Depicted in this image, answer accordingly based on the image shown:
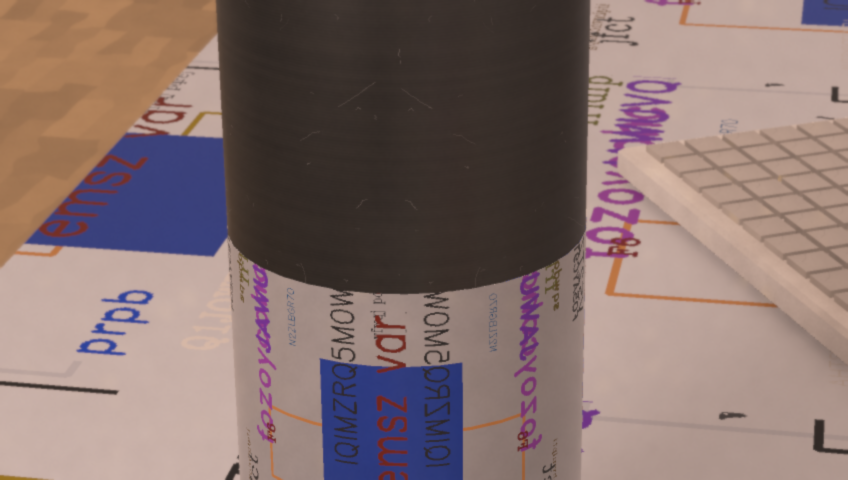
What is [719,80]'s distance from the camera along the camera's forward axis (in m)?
1.088

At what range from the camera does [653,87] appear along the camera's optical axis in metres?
1.079

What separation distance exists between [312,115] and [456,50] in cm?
3.6

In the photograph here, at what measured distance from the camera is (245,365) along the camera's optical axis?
515 millimetres

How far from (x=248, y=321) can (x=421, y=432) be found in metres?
0.050

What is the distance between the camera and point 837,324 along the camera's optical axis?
0.790m

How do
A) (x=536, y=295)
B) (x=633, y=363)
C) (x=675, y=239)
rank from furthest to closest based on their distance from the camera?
(x=675, y=239)
(x=633, y=363)
(x=536, y=295)

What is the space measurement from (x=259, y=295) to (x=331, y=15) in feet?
0.251

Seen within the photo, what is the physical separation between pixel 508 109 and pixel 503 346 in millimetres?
58

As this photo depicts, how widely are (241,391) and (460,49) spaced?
11.3 cm

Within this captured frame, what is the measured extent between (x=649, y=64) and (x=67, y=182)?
67.07 inches

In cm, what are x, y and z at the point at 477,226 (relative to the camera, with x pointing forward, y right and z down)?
(47.7, 1.2, -0.3)

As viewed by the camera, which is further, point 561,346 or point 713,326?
point 713,326

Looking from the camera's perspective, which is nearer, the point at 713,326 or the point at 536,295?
the point at 536,295

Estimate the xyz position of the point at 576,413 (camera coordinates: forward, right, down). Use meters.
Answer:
(0.525, 0.038, 0.043)

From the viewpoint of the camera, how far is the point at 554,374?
19.99 inches

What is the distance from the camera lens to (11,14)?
11.122 feet

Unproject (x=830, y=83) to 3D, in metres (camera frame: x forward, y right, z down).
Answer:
(1.082, 0.207, -0.080)

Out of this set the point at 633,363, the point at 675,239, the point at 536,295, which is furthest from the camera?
the point at 675,239

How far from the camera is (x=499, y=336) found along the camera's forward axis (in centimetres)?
49.0

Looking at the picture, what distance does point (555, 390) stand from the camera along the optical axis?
0.510 meters

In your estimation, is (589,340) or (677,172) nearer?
(589,340)

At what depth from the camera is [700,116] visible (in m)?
1.039
